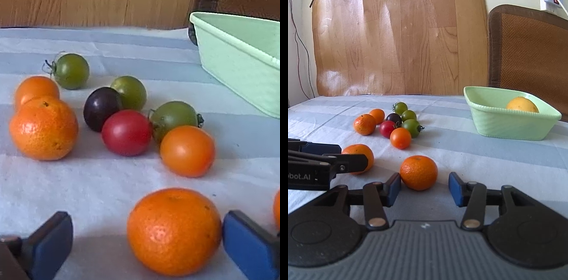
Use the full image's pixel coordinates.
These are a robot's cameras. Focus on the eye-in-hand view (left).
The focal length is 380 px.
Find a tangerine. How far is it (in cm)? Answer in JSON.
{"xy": [174, 231], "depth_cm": 14.6}
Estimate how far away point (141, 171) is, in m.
0.22
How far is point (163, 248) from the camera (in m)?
0.14
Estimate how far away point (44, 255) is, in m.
0.11
